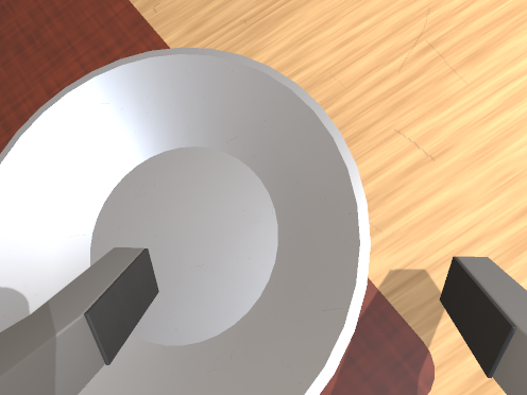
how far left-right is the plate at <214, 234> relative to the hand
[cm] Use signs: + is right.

-3.4

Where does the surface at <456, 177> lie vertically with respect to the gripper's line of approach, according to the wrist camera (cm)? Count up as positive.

+2.2

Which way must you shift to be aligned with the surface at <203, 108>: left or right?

left

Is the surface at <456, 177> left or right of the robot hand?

right

